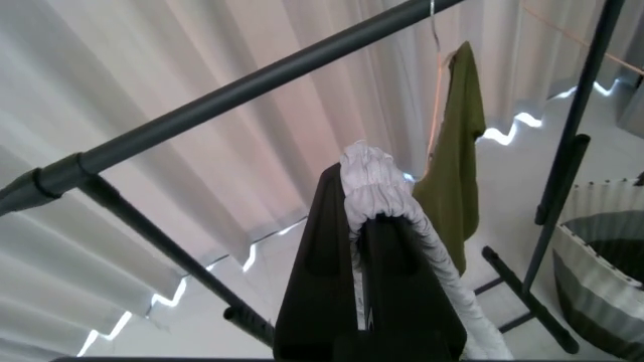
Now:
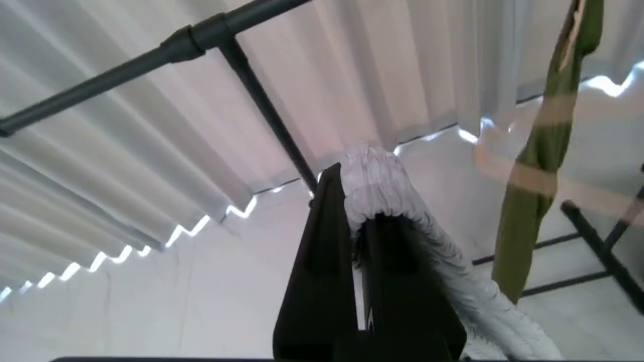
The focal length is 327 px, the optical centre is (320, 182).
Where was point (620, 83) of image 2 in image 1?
[507, 134]
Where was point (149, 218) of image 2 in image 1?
[53, 328]
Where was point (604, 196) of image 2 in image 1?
[515, 238]
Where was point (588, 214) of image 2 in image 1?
[505, 258]
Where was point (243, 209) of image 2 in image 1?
[170, 297]
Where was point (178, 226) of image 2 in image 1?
[92, 331]
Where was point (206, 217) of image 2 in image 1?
[127, 314]
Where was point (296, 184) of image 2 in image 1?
[227, 260]
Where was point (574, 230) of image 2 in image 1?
[496, 276]
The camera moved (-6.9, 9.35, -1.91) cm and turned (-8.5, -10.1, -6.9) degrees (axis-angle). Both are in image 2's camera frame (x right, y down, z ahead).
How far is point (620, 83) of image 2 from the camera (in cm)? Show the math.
Match in image 1: (507, 134)
Lens distortion: small
Corrected for the turn = (507, 134) rotated by (8.5, 10.1, 6.9) degrees = (609, 104)
Disparity in y = 104 − 83 = 21 px
Pixels from centre = 104 − 182 = -78 px
Depth = (focal length × move down − pixels from centre × move ahead) / disparity = (327 × 9.35 − (-78) × (-1.91)) / 21 = (3057.45 − 148.98) / 21 = 2908.47 / 21 = 138.5 cm
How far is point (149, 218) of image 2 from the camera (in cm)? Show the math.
Match in image 1: (53, 328)
Lens distortion: too large to triangulate
Depth ≈ 170.3 cm
